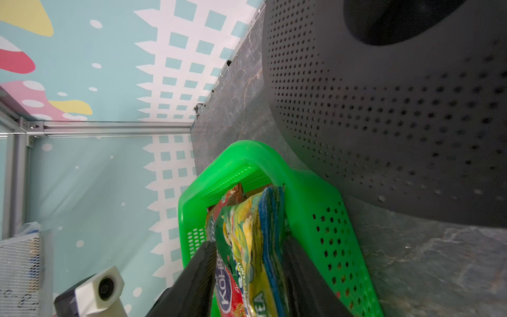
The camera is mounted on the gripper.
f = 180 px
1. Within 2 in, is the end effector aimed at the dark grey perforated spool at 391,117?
Nope
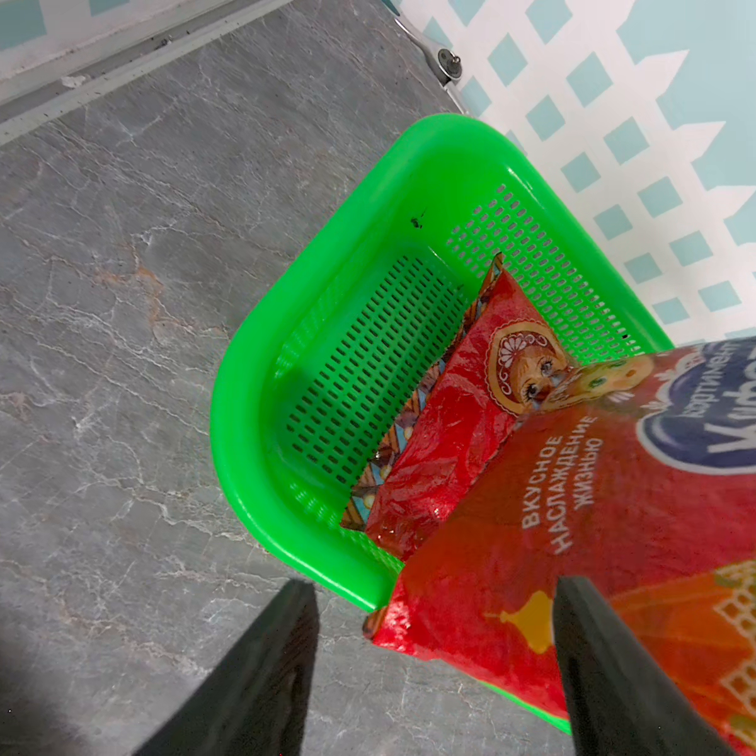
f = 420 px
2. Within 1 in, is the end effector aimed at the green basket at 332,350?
Nope
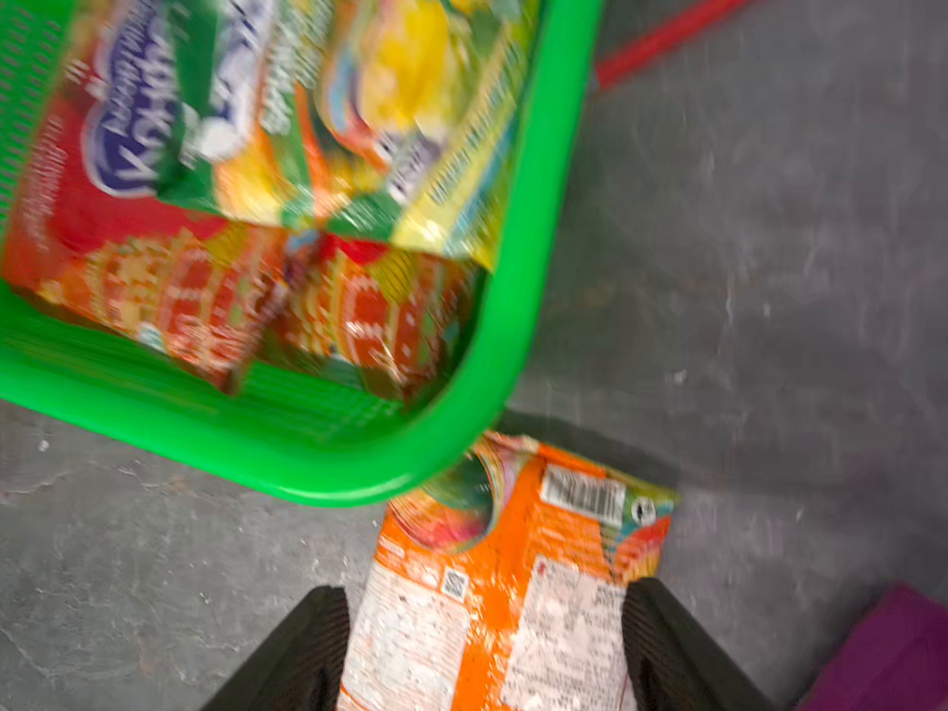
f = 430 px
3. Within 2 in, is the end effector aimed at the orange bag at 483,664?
Nope
